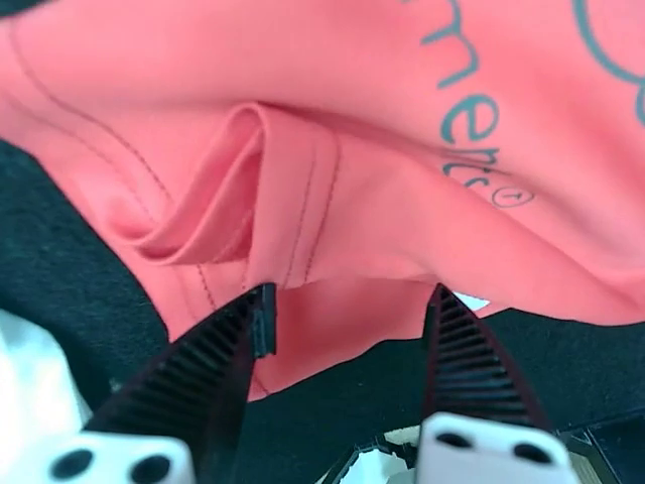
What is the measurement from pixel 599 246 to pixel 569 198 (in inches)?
0.85

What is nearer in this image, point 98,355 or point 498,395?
point 498,395

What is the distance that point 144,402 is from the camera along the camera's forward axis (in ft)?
0.285

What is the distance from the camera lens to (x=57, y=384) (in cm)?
15.6

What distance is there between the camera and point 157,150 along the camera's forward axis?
11.6 cm

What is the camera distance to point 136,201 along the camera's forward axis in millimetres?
121

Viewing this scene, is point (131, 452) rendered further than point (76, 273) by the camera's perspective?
No

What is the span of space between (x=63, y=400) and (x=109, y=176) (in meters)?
0.089

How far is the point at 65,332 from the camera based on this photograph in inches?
6.05

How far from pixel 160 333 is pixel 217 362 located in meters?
0.069

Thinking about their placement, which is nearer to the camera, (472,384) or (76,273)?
(472,384)

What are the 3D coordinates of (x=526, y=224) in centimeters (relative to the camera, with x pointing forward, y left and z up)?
(13.3, -6.3, 0.3)

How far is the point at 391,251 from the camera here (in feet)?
0.440

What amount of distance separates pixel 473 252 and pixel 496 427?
2.44 inches

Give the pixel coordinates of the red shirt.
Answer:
(303, 122)

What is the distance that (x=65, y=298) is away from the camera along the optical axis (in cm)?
14.6

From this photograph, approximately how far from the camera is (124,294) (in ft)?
0.486

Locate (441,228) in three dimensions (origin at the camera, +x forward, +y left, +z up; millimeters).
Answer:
(130, -37, 2)
